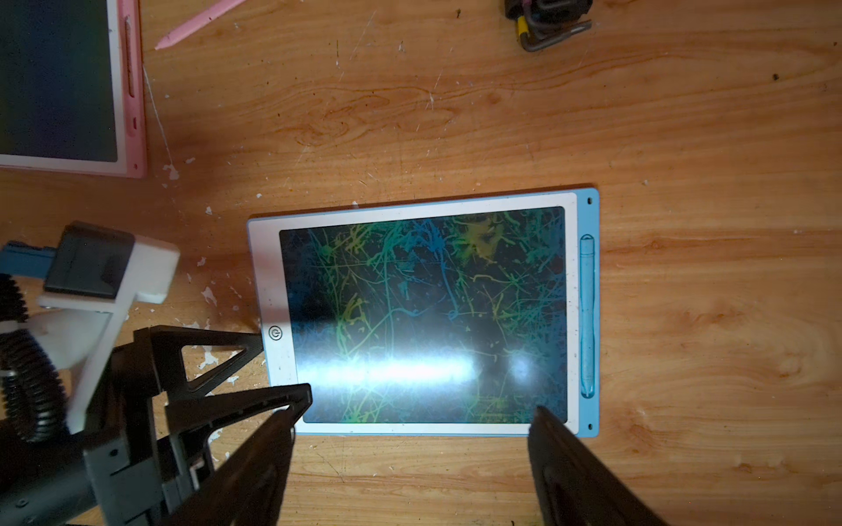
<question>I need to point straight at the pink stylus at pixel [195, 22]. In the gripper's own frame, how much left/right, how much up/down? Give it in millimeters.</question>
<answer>Left by 181 millimeters / up by 142 millimeters</answer>
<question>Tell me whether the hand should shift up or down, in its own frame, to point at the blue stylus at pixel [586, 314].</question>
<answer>Down</answer>
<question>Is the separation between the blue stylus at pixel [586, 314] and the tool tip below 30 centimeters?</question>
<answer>Yes</answer>
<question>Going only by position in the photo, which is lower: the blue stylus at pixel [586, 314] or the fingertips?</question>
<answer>The fingertips</answer>
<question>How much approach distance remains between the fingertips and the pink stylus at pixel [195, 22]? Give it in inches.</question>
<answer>9.1 inches</answer>
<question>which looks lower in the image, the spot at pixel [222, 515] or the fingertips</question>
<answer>The spot at pixel [222, 515]</answer>
